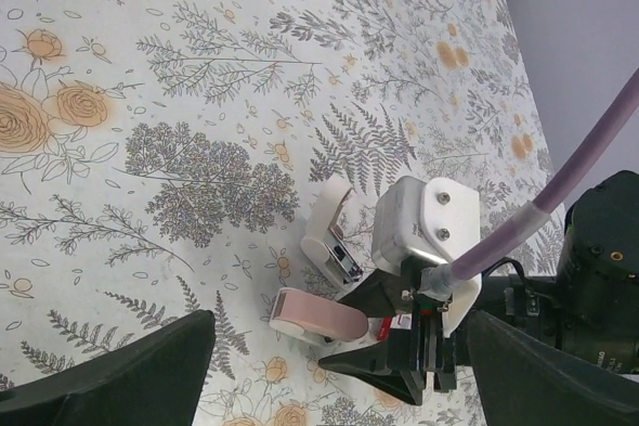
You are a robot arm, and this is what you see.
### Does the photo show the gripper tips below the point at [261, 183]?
Yes.

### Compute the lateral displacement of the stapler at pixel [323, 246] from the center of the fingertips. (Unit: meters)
I'd say 0.016m left.

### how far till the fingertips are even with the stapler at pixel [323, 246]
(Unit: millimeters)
Still 138mm.

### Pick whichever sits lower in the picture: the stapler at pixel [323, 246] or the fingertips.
The fingertips are lower in the picture.

